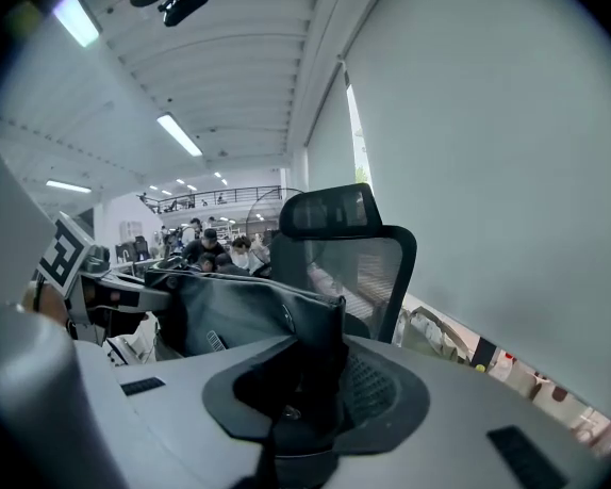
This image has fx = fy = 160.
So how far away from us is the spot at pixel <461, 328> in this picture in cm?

Roughly 39.6 cm

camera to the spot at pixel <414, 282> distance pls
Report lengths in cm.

Roughly 67.7 cm

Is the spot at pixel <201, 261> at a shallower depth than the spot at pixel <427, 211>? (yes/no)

No

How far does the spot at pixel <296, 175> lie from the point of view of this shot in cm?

Roughly 280.8 cm

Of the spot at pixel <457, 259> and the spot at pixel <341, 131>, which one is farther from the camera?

The spot at pixel <341, 131>

